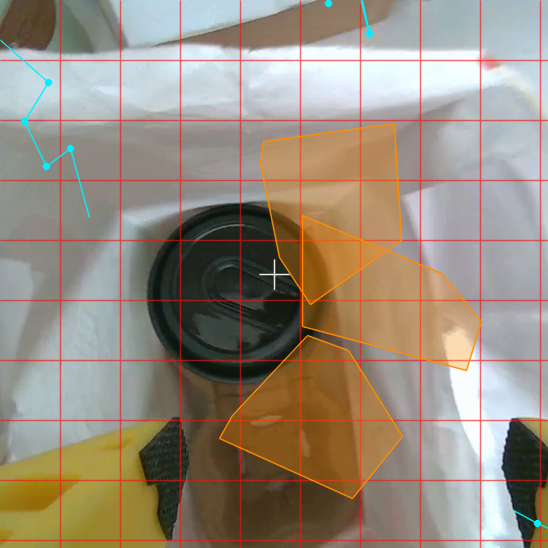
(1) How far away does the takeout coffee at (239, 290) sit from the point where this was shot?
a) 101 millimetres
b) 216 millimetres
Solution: b
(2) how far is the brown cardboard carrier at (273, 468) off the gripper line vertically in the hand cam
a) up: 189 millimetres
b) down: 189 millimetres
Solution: b
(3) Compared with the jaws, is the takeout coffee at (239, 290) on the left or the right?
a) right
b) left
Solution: b
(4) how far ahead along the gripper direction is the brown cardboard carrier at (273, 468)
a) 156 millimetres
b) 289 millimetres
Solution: a
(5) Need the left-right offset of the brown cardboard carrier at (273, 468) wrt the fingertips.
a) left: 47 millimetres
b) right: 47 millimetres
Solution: a
